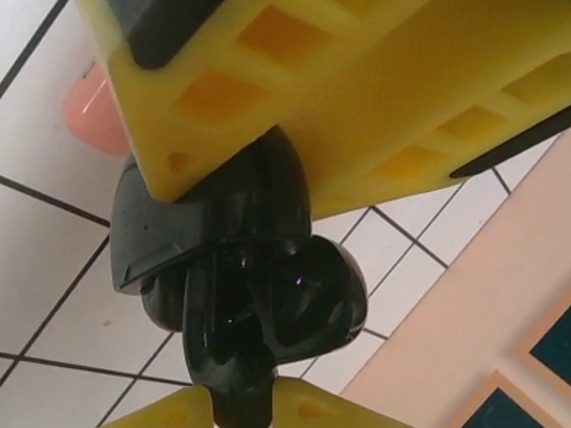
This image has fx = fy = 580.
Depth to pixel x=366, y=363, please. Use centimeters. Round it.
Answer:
64 centimetres
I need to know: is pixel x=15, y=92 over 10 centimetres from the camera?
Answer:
yes
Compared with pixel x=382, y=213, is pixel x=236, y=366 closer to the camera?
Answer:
yes
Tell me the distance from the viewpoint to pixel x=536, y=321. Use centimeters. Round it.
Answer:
57 centimetres
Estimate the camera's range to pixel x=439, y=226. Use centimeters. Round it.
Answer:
56 centimetres
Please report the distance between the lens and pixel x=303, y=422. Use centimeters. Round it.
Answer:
7 centimetres
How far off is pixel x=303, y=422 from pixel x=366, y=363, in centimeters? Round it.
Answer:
59 centimetres
